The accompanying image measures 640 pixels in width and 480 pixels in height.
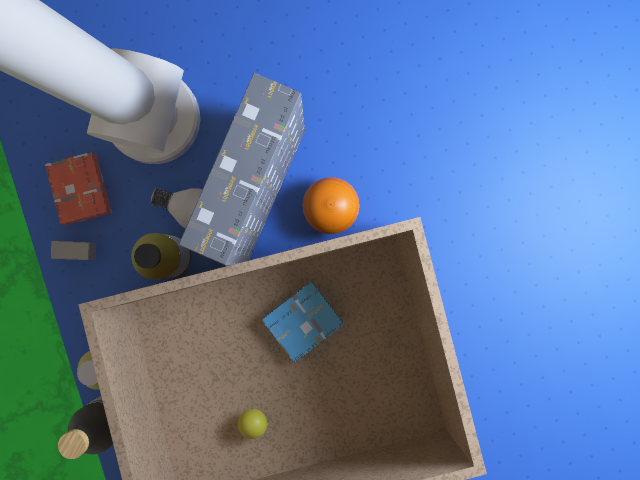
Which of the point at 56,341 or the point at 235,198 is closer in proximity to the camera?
the point at 235,198

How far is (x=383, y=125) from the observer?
1.237 metres

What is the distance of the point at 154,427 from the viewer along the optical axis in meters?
1.176

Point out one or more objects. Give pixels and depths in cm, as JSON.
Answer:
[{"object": "ball", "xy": [252, 423], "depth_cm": 118.5}, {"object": "box", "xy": [302, 321], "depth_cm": 119.9}]

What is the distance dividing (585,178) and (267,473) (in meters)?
0.598

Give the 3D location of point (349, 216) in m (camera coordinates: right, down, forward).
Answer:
(0.039, -0.031, 1.174)

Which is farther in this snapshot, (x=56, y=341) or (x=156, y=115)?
(x=56, y=341)

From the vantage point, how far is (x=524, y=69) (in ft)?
4.065

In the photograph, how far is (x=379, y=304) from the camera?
48.36 inches

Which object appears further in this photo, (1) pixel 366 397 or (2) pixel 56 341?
(2) pixel 56 341

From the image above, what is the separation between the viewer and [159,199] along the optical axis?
3.928 feet

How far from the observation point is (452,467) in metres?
1.026

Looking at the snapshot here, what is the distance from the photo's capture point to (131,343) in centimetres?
116.7

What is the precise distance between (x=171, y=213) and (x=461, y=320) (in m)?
0.422

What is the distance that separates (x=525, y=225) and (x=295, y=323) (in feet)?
1.133

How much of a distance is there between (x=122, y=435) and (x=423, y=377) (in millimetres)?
426

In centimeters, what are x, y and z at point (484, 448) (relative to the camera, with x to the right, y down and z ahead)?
(22.6, 28.7, 122.7)

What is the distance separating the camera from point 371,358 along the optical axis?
1227mm
